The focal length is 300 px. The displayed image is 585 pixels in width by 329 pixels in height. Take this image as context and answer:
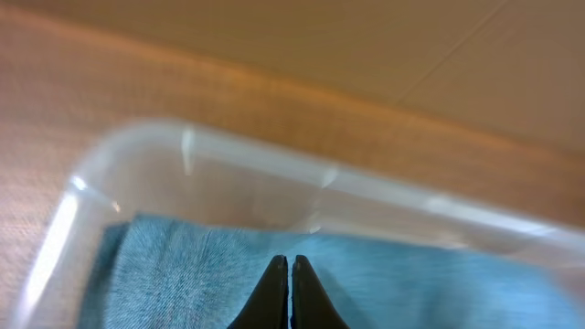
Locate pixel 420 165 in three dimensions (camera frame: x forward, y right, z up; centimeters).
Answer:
(32.2, 13.8, -0.1)

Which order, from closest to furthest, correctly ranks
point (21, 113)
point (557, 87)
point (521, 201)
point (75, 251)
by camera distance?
point (75, 251), point (21, 113), point (557, 87), point (521, 201)

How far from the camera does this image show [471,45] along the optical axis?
239 millimetres

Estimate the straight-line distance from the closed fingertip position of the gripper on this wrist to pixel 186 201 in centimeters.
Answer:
17.5

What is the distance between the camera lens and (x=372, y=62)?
0.270 metres

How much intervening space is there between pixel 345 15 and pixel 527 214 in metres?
0.303

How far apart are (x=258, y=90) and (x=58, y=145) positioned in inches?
7.06

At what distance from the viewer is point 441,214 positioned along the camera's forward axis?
30.5 centimetres

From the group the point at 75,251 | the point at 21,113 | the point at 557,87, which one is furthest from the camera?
the point at 557,87

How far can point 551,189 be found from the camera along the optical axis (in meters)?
0.359

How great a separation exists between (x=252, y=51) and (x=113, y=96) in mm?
132

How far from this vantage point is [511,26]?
21.9 centimetres

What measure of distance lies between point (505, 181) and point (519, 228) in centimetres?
5.4

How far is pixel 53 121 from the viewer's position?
0.801 feet

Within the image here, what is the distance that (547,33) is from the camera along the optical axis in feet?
0.726

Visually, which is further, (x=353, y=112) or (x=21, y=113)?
(x=353, y=112)

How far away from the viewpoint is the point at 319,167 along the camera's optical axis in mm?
290

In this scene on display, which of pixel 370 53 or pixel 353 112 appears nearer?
pixel 370 53

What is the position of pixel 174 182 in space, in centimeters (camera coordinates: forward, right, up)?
(24.9, -10.0, -1.4)

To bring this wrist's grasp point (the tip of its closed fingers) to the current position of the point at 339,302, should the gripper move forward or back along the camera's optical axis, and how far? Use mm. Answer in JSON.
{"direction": "forward", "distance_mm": 63}

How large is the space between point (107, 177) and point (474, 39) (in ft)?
1.031

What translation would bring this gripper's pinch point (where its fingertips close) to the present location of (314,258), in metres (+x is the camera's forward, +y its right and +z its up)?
(0.071, 0.013, -0.018)

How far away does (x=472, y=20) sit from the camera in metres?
0.218

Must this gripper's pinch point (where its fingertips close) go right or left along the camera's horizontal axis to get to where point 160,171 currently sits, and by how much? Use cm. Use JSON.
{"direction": "left", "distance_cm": 11.1}

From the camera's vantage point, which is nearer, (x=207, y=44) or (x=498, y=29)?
(x=498, y=29)

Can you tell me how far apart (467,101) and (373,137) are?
0.332ft

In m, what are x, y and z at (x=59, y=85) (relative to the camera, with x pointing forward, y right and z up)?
(0.257, -0.204, 0.070)
